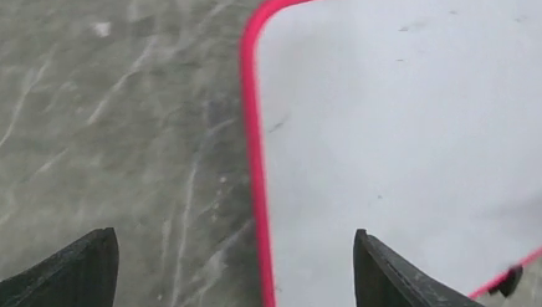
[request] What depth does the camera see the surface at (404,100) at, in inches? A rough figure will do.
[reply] approximately 12 inches
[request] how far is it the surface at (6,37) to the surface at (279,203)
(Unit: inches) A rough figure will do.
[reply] approximately 8 inches
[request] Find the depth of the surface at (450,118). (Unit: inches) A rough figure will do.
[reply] approximately 13 inches
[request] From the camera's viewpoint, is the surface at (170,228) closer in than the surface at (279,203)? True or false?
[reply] false
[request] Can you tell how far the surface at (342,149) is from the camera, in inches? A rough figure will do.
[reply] approximately 11 inches
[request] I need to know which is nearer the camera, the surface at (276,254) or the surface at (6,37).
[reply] the surface at (276,254)
